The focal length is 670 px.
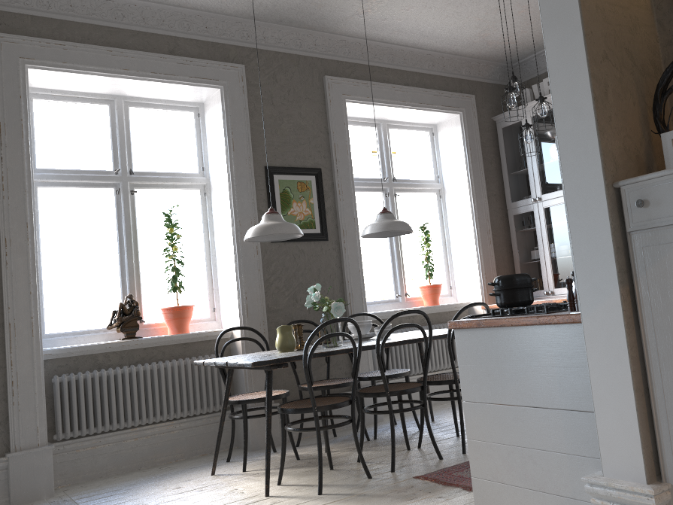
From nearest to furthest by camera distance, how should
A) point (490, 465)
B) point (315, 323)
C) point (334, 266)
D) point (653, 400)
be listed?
point (653, 400) → point (490, 465) → point (315, 323) → point (334, 266)

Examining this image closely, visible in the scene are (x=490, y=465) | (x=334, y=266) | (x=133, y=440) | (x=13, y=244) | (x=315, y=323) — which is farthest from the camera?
(x=334, y=266)

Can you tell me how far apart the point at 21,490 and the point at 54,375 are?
2.36 ft

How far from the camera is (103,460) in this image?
4.67m

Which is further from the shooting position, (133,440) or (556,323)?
(133,440)

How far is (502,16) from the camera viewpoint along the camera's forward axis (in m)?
5.59

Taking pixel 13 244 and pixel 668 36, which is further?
pixel 13 244

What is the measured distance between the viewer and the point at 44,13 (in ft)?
15.2

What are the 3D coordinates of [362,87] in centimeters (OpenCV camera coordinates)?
(23, -148, 593)

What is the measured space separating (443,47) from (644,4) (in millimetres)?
3841

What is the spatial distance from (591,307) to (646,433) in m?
0.44

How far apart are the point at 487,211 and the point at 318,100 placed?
2.07 m

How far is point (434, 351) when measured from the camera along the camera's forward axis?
620cm

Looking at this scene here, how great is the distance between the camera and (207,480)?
4.20 meters

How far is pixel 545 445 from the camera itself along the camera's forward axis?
2.56 metres

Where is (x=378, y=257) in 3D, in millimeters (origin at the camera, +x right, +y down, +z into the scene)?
(680, 72, 10689)

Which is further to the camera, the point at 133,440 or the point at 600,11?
the point at 133,440

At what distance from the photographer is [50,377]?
15.0ft

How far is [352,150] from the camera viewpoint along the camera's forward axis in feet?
35.0

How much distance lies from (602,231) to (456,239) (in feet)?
14.6

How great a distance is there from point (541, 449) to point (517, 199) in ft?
14.1

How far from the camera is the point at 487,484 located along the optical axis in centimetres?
284

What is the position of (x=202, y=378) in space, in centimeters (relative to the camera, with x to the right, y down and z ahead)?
(-98, 93, 500)
